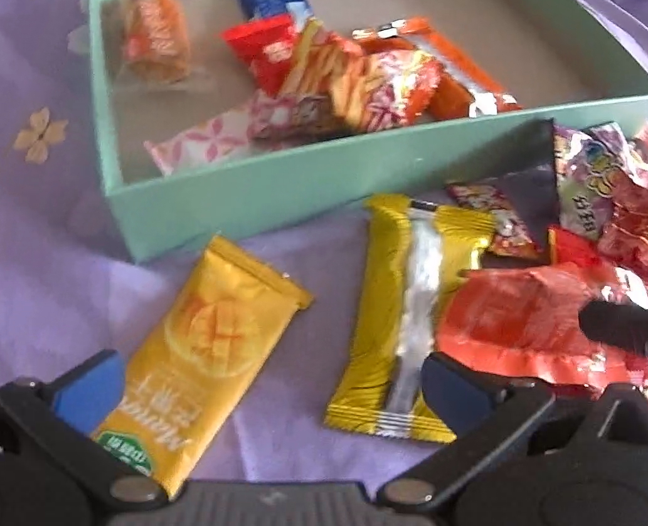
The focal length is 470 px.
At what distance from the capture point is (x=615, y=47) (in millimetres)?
299

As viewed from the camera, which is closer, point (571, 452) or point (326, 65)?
point (571, 452)

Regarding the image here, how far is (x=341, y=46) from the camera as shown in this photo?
0.218 meters

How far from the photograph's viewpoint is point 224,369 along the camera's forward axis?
0.186 metres

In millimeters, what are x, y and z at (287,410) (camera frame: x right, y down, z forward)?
(-14, 63, 191)

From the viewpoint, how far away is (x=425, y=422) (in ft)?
0.613

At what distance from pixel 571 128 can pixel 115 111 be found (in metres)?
0.271

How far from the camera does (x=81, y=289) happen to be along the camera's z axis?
198mm

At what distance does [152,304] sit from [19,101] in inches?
7.36

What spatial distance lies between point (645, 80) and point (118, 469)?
15.86 inches

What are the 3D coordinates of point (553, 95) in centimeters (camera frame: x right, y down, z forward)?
(18.6, -12.9, 32.2)

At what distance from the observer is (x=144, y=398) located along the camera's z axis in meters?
0.174

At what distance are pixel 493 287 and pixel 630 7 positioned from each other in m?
0.576

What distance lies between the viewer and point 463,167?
247 mm

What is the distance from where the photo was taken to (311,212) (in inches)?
9.03

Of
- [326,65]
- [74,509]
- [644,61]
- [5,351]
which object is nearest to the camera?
[74,509]

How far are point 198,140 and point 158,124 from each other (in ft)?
0.099

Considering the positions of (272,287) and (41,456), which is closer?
(41,456)

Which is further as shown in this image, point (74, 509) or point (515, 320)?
point (515, 320)

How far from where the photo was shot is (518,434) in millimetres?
77

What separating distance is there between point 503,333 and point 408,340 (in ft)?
0.143

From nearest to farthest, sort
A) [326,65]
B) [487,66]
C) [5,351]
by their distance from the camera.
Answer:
1. [5,351]
2. [326,65]
3. [487,66]

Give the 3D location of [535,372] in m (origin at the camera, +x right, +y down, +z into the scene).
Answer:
(0.097, 0.050, 0.194)
